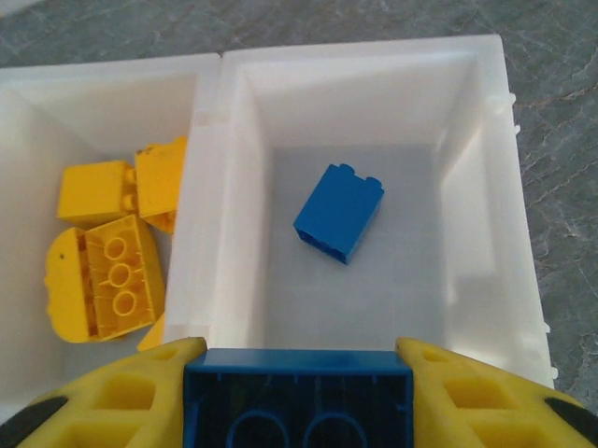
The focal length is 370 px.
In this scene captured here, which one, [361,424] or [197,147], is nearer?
[361,424]

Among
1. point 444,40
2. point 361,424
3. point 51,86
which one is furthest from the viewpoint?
point 51,86

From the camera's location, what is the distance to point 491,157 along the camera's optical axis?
0.449 ft

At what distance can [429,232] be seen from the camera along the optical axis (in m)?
0.21

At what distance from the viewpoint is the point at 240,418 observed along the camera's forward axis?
71 mm

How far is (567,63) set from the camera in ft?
0.75

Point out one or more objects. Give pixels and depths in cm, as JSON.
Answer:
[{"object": "held blue brick", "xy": [299, 406], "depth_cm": 7.3}, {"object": "single loose blue brick", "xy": [338, 213], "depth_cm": 18.5}]

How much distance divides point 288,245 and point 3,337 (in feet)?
0.49

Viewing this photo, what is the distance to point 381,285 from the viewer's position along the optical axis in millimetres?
202

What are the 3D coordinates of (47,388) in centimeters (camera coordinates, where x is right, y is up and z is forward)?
(-14.1, -9.3, 20.0)

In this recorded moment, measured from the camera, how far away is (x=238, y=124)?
15.9cm

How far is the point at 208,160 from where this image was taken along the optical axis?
0.15 metres

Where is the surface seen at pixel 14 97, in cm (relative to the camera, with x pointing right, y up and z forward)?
(-14.3, 6.1, 17.9)

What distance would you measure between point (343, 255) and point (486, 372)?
114mm

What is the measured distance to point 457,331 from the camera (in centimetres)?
17.8

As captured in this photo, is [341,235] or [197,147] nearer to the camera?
[197,147]

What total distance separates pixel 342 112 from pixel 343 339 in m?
0.12

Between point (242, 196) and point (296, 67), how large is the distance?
61mm
